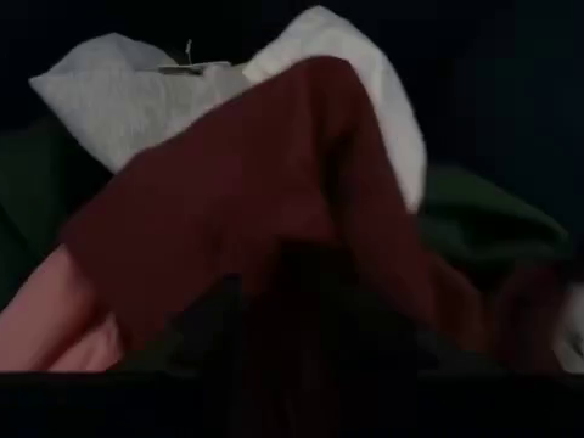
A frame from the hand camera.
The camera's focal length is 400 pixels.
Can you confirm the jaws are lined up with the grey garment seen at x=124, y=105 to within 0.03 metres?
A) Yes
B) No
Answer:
B) No
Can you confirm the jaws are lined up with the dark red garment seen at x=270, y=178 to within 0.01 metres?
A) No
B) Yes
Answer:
A) No
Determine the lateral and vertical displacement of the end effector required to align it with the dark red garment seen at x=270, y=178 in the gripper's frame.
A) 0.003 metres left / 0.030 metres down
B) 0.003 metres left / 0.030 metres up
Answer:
B) 0.003 metres left / 0.030 metres up
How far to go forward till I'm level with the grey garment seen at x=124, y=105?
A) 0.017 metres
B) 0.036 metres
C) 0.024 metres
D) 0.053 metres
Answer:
D) 0.053 metres
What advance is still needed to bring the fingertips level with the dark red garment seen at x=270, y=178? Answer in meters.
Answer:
0.010 metres
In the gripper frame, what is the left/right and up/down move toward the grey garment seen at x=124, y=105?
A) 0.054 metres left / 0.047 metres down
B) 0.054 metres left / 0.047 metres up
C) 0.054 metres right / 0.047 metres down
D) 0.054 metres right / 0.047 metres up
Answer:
B) 0.054 metres left / 0.047 metres up
